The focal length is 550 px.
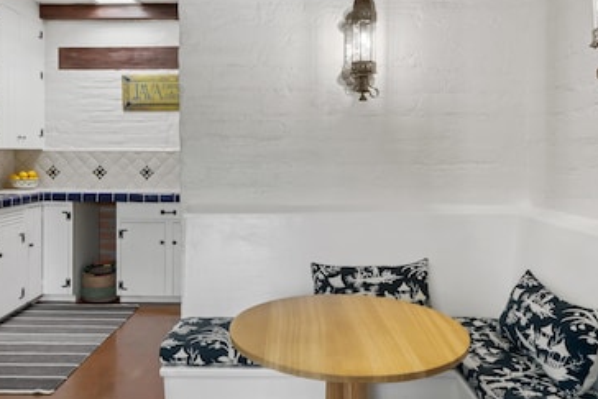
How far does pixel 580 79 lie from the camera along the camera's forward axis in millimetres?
2409

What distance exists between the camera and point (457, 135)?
9.69 feet

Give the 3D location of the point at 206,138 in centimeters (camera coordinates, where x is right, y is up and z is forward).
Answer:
(-51, 33, 294)

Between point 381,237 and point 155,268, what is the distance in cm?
261

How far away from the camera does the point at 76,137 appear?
529cm

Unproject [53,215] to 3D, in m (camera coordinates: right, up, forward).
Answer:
(-2.15, -0.14, 4.77)

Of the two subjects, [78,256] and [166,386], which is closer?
[166,386]

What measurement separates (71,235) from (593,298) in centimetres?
411

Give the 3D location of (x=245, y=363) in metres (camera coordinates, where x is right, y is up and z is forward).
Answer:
(-0.23, -0.69, 2.39)

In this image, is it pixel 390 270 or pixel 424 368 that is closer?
pixel 424 368

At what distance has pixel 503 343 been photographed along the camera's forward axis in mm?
2384

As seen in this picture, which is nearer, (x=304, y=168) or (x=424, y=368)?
(x=424, y=368)

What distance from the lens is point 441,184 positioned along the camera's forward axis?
2.98 meters

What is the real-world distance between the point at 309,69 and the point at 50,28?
349 cm

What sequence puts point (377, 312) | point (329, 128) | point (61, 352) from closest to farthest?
point (377, 312) < point (329, 128) < point (61, 352)

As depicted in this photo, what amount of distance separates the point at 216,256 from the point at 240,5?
134 centimetres

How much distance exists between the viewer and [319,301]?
87.4 inches

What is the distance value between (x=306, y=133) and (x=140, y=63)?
9.62ft

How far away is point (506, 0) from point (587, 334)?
1810 mm

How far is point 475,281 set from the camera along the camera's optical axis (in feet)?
9.19

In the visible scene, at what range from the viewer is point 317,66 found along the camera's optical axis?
2.90m

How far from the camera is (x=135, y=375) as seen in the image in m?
3.29

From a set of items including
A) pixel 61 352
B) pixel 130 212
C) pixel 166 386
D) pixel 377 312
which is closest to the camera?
pixel 377 312
